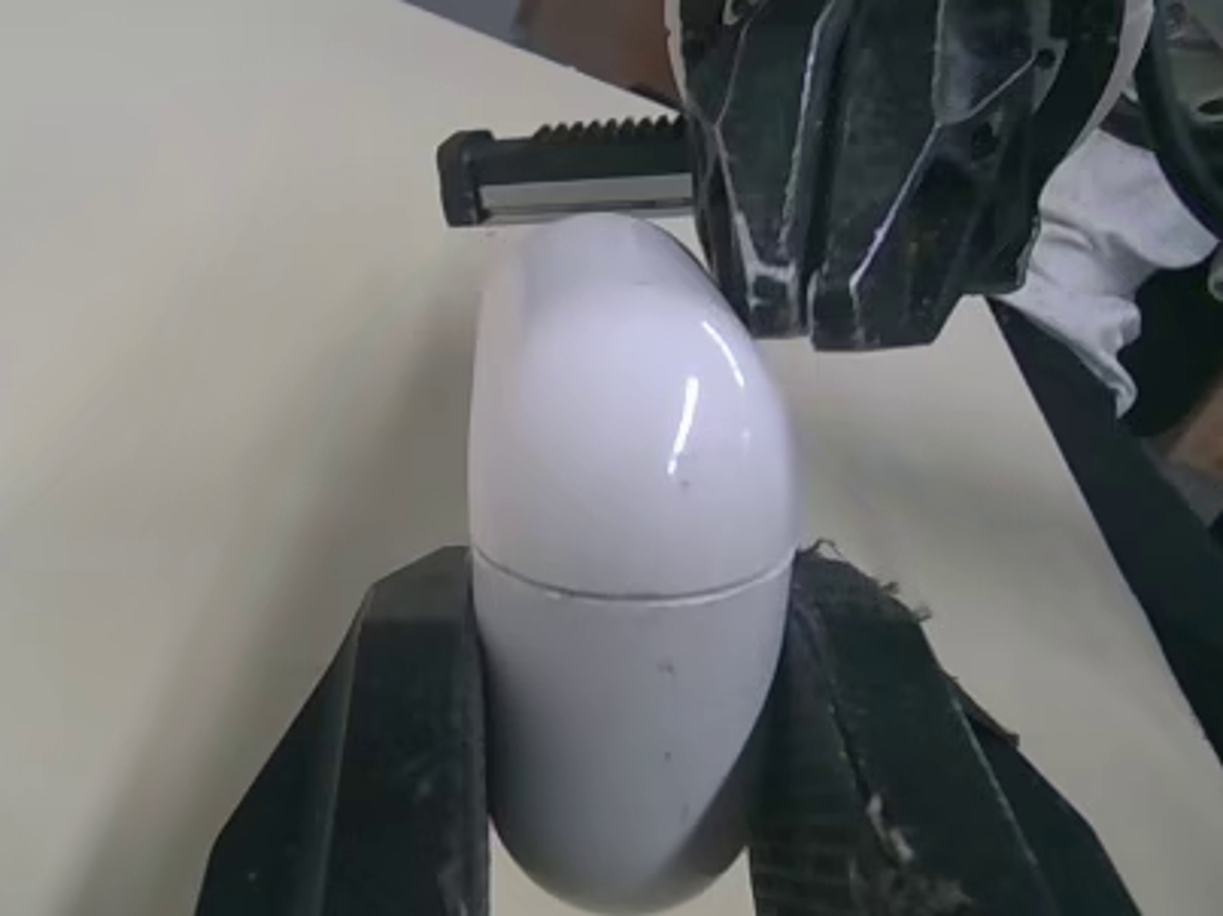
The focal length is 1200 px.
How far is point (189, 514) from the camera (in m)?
0.218
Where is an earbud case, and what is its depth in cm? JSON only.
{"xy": [632, 665], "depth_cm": 6.9}
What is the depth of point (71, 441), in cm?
22.4
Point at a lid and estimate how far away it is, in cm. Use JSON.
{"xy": [632, 395], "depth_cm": 7.0}
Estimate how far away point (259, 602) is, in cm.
20.6
